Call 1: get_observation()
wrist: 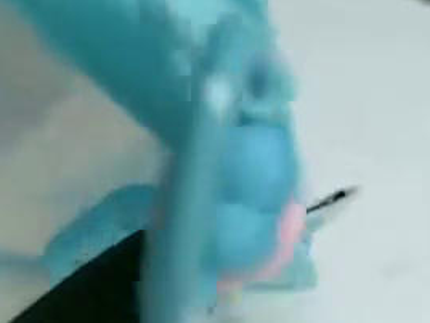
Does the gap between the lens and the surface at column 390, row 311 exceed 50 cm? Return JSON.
{"estimate": false}

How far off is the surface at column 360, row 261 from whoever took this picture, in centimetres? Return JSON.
{"estimate_cm": 27.5}

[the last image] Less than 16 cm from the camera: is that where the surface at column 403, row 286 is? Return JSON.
{"estimate": false}

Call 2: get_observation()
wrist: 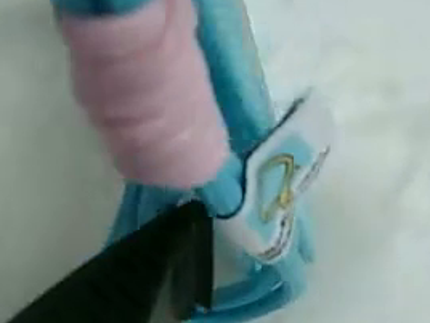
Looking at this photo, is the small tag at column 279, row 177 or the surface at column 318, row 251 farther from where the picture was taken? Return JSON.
{"estimate": "surface at column 318, row 251"}

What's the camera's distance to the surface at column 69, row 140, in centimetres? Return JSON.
{"estimate_cm": 24.8}

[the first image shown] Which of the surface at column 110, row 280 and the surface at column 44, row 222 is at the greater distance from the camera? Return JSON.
{"estimate": "surface at column 44, row 222"}

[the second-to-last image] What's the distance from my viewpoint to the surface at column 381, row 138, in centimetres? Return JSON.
{"estimate_cm": 32.9}

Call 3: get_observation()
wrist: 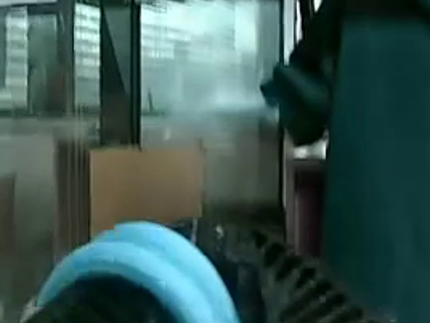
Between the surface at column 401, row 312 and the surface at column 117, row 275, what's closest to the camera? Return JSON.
{"estimate": "surface at column 117, row 275"}

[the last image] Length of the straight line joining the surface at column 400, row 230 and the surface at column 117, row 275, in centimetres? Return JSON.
{"estimate_cm": 87.6}

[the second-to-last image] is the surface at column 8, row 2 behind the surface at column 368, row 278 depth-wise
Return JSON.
{"estimate": true}

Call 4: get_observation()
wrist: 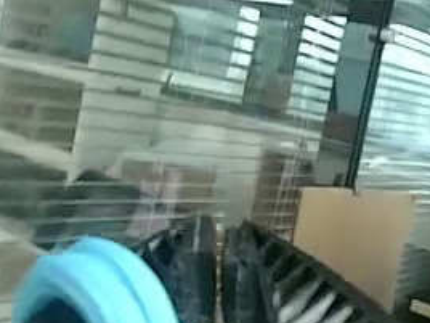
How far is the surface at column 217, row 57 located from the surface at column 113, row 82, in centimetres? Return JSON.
{"estimate_cm": 21.0}

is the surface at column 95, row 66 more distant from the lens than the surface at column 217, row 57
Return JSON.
{"estimate": false}

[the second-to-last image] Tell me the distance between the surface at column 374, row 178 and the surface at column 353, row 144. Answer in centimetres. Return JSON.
{"estimate_cm": 6.0}

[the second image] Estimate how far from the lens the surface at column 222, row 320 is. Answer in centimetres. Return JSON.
{"estimate_cm": 20.3}

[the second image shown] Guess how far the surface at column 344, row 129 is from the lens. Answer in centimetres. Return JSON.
{"estimate_cm": 23.8}

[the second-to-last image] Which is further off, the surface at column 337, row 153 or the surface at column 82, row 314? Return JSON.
{"estimate": "surface at column 337, row 153"}

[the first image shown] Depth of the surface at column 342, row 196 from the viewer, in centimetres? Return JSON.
{"estimate_cm": 30.0}

